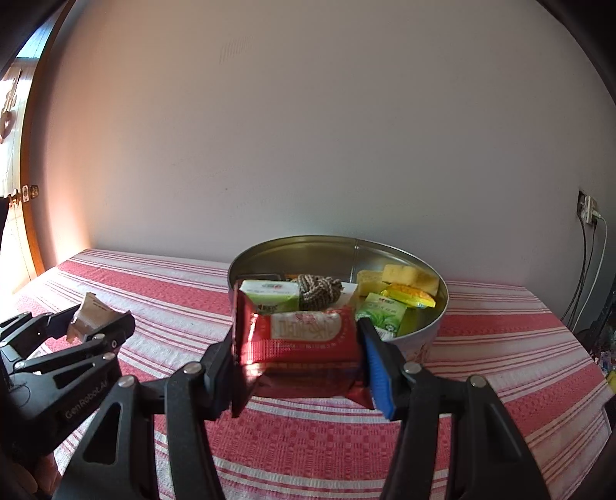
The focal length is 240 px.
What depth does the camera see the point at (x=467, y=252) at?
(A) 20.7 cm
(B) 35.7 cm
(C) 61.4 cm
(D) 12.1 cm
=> B
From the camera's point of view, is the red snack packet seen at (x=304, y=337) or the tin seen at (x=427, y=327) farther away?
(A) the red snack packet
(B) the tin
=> B
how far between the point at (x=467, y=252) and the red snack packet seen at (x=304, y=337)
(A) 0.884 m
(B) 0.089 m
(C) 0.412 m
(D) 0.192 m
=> C
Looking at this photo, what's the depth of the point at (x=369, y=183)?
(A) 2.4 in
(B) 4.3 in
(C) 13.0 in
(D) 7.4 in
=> C
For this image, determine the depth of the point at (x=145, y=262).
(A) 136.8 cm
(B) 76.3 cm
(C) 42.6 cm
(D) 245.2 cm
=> C
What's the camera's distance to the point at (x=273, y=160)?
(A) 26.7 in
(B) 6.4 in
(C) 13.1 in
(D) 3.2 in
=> C
